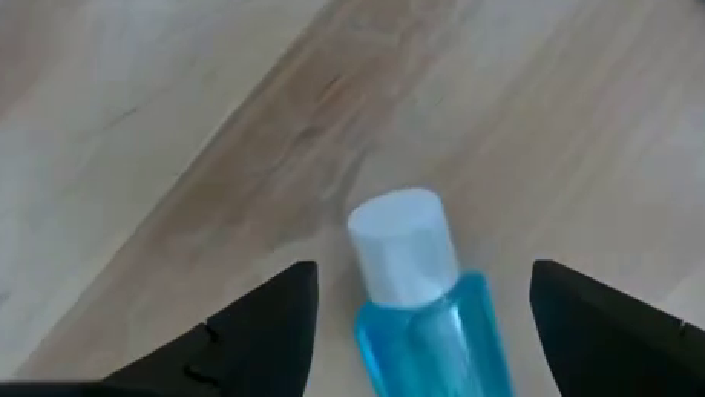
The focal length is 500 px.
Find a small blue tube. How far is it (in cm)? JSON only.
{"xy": [423, 324], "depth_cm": 12.6}
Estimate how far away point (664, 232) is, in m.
0.157
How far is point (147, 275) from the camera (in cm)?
12.1
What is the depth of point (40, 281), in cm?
11.5
